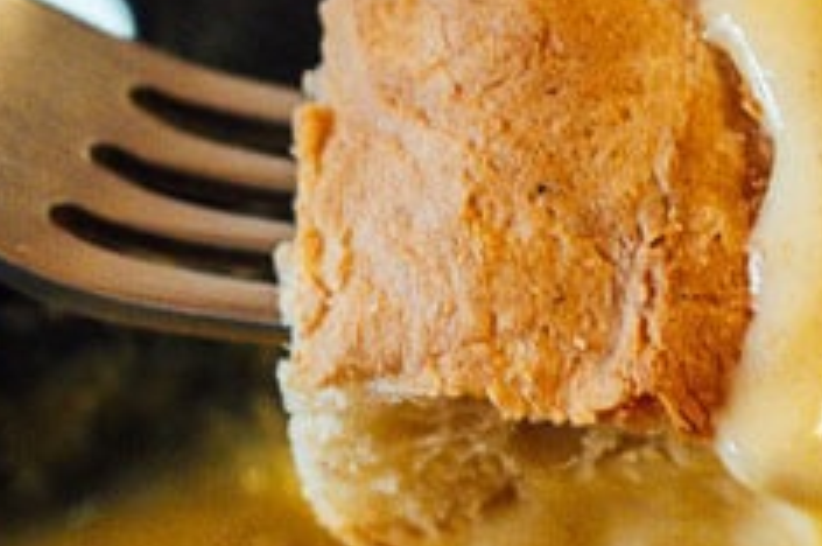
What depth does the camera see the toasted bread crust seen at (526, 180) at? No need to be exact. Write numbers in words. -> ten inches
